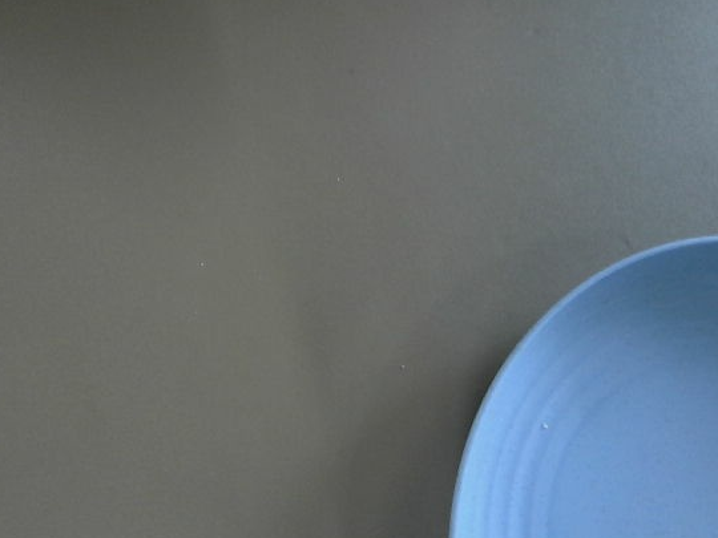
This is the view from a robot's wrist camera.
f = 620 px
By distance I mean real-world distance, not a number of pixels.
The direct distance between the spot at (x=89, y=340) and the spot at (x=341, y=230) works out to 102 mm.
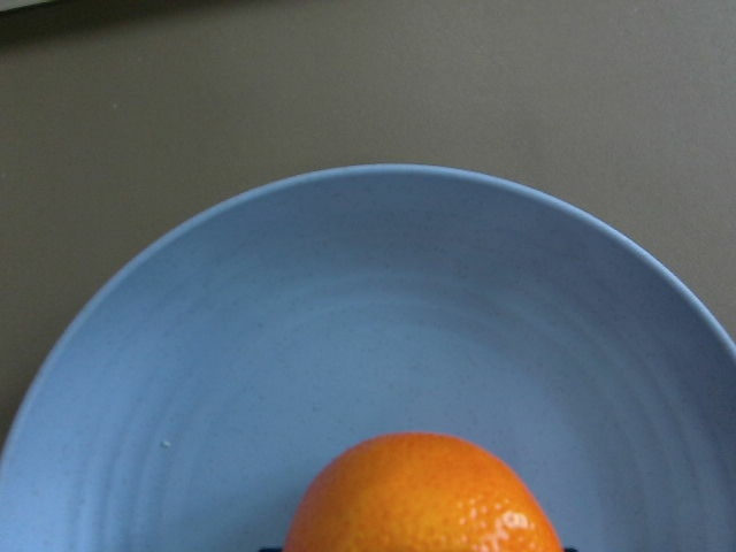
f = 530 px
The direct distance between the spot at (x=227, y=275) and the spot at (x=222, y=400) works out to 42 mm.
